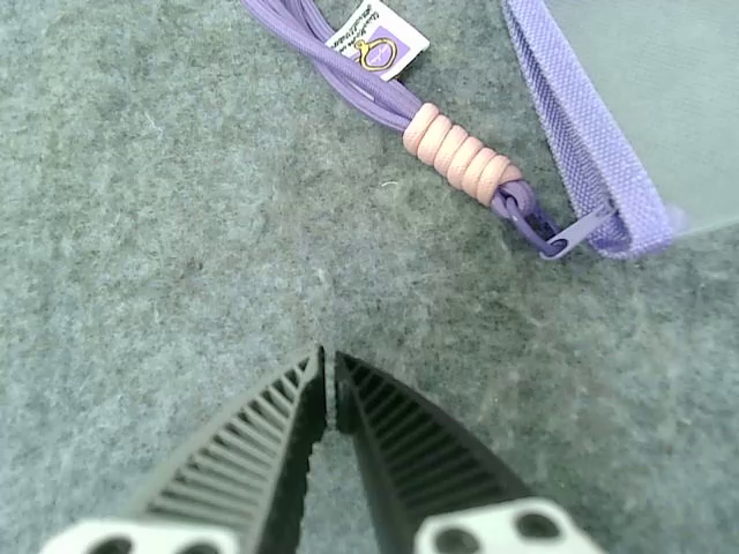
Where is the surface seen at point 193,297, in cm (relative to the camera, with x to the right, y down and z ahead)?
(-5.1, 0.7, 16.0)

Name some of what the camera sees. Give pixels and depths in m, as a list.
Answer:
- small tag [379,42]: 0.163 m

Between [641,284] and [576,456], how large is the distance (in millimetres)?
52

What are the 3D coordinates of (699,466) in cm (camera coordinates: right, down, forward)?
(9.3, 5.3, 14.4)

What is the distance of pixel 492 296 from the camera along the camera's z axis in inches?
6.07

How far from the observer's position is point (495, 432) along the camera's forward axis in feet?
0.48

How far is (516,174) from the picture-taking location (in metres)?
0.15

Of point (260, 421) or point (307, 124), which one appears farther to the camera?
point (307, 124)

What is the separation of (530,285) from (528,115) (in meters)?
0.05

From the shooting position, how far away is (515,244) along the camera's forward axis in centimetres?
15.6

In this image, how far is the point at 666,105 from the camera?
6.18 inches

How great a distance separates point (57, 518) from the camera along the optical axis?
0.496ft

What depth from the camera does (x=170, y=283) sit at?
0.529ft

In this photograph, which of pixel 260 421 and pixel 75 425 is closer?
pixel 260 421

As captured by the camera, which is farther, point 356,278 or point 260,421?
point 356,278

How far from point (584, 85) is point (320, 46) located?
0.08 meters

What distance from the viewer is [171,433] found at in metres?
0.15

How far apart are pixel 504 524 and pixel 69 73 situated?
18.2 cm
